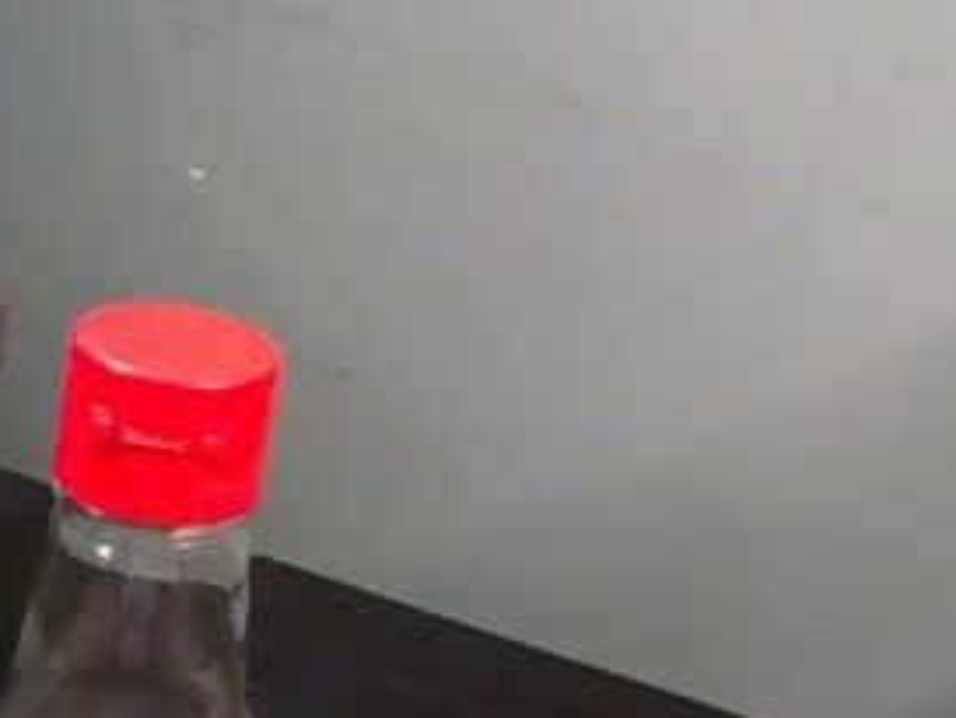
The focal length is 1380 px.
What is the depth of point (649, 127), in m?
0.700
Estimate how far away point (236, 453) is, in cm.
19.4
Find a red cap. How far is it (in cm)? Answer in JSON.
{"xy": [173, 383], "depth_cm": 18.4}
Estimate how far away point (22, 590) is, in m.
0.437
